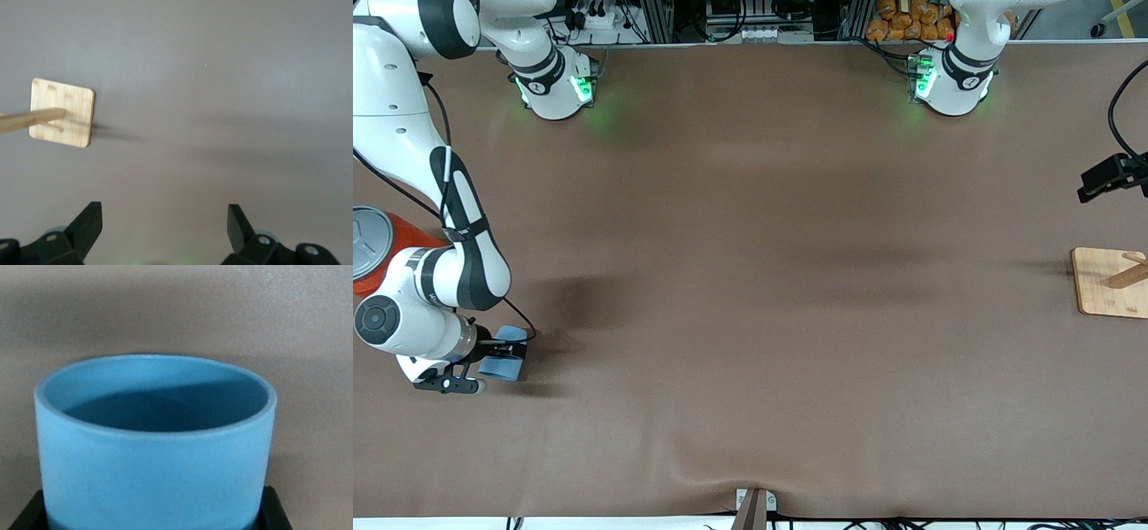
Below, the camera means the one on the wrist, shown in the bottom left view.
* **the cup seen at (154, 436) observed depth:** 10.1 cm.
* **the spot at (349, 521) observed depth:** 17.9 cm.
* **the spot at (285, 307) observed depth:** 15.6 cm.
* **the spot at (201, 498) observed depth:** 11.1 cm.
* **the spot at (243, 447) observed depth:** 11.2 cm.
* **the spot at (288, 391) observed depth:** 16.5 cm.
